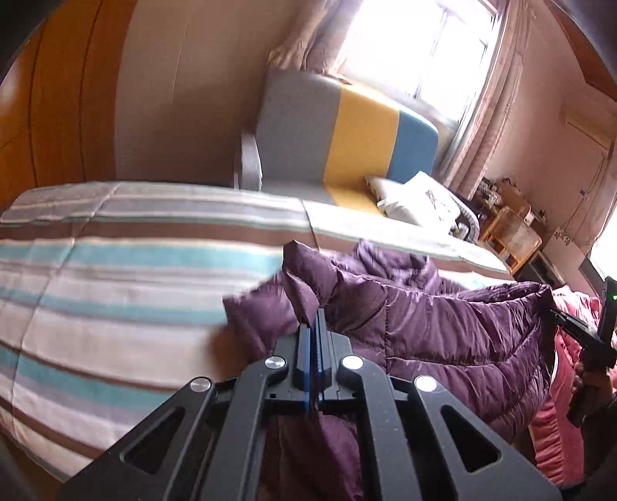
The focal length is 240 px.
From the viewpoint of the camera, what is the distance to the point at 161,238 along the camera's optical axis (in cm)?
32.7

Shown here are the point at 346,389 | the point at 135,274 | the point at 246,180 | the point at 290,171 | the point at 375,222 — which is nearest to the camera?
the point at 346,389

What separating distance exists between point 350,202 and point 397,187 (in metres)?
0.263

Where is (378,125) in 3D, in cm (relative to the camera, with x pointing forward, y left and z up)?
(105.7, -36.8, 69.9)

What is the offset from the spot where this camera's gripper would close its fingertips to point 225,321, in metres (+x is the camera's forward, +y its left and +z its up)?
(0.135, 0.099, -0.039)

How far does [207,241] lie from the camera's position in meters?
0.355

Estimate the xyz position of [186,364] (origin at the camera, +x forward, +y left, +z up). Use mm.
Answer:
(211, 129, -110)

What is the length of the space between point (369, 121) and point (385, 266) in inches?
38.99

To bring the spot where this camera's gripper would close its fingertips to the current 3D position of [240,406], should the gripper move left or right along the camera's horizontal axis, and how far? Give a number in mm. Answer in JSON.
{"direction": "left", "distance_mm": 19}

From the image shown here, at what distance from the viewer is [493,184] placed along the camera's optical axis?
1.712m

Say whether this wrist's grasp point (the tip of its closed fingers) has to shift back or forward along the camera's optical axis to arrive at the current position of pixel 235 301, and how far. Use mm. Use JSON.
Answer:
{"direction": "forward", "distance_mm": 113}

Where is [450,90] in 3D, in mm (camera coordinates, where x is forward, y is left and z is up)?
(1192, -1059, 1263)

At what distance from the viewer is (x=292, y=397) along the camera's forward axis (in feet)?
0.221

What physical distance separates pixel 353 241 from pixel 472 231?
1024 millimetres

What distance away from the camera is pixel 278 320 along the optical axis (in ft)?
0.734

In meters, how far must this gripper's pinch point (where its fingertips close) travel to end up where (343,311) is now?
0.065

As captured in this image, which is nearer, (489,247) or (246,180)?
(246,180)

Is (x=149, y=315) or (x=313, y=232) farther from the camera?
(x=313, y=232)

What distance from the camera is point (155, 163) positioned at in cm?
118.3

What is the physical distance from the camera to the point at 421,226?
2.783 ft

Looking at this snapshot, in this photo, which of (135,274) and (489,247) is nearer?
(135,274)

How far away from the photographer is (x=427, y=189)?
990 millimetres

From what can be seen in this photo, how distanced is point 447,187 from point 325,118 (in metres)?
1.123

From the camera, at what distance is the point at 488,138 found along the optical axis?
3.905 ft

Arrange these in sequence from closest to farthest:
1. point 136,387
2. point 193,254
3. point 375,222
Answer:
point 136,387
point 193,254
point 375,222

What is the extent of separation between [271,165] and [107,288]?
951 mm

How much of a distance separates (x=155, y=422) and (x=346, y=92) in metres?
1.267
